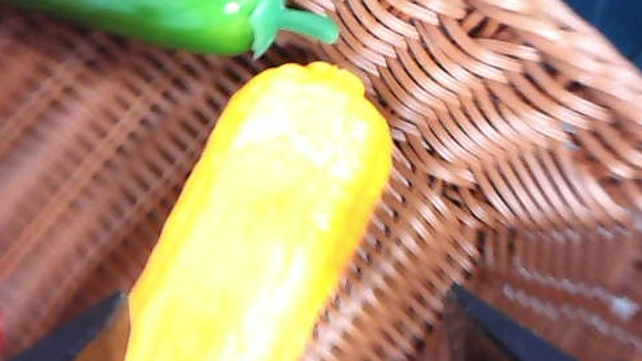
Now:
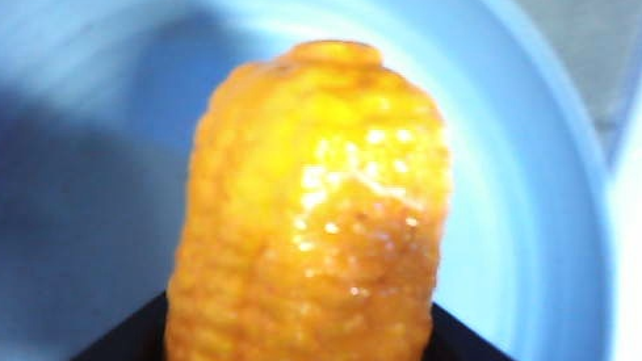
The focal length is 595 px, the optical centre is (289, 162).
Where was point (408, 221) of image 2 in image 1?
moved
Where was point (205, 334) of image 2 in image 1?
moved
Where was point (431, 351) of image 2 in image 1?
on the gripper
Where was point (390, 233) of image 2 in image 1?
moved
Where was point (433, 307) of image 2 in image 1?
on the gripper
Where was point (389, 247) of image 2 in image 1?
moved
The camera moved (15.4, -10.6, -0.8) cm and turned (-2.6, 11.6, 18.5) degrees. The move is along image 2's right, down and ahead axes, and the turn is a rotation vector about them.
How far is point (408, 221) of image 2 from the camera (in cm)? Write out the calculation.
Same point in image 1: it moved, so can't triangulate
Estimated depth ≈ 8.6 cm
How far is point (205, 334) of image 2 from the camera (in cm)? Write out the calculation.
Same point in image 1: it moved, so can't triangulate
Estimated depth ≈ 8.6 cm
